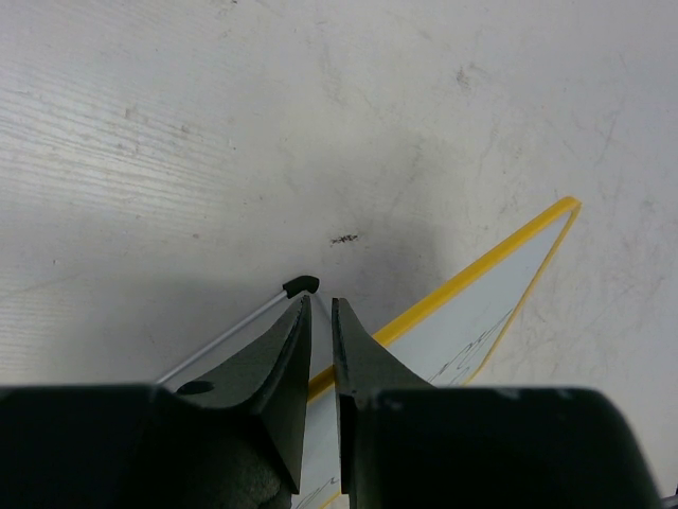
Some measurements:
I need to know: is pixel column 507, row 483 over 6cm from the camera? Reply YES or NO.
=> NO
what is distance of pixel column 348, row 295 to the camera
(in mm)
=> 316
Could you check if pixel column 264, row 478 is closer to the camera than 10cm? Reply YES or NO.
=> YES
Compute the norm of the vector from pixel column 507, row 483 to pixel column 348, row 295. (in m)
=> 0.286
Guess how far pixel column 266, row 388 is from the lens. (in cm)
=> 7.3
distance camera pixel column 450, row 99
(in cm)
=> 34.2
